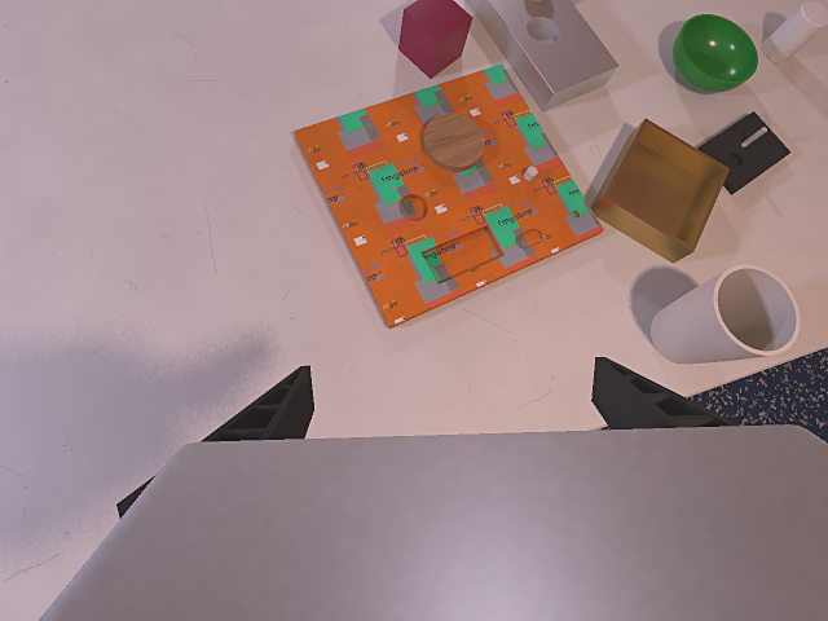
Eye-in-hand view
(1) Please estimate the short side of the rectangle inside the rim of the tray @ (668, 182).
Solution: 8cm
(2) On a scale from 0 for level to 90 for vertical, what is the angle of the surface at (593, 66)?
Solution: 0 deg
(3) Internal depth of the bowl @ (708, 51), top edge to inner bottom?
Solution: 3cm
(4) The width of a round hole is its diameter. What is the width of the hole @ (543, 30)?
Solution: 3cm
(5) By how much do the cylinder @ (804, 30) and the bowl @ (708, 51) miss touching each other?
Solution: 5cm
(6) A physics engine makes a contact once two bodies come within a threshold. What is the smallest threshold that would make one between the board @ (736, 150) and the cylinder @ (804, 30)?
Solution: 9cm
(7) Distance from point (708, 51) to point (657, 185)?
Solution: 18cm
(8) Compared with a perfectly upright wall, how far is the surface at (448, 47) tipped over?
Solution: 0 deg
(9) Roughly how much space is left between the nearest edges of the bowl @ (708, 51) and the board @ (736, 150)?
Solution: 3cm
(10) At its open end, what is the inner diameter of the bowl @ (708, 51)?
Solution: 8cm
